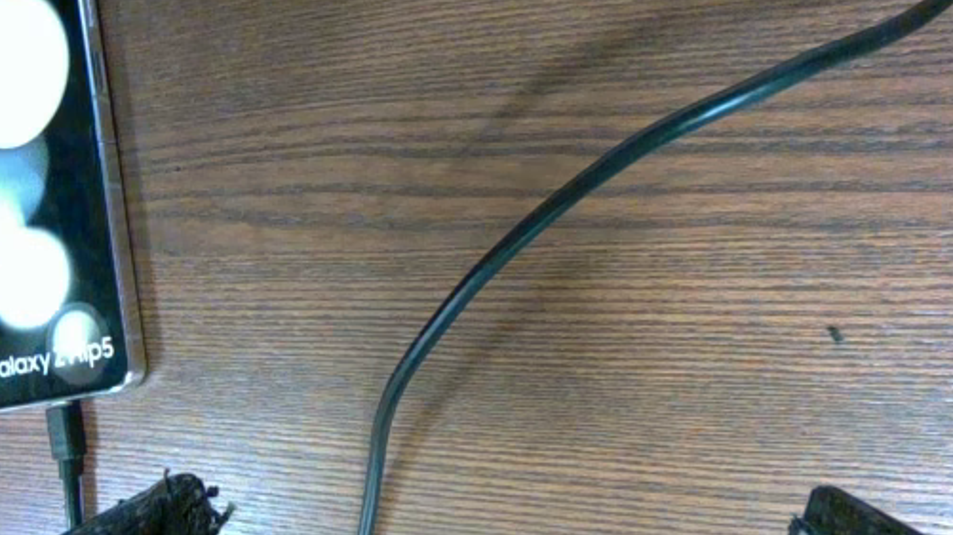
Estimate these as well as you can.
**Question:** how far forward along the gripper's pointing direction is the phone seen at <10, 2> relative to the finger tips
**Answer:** 16.5 cm

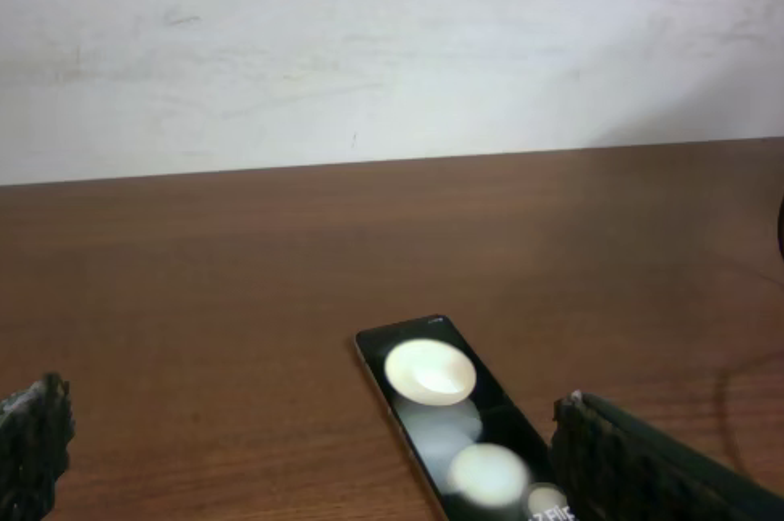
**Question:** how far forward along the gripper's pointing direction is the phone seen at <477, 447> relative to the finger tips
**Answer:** 13.1 cm

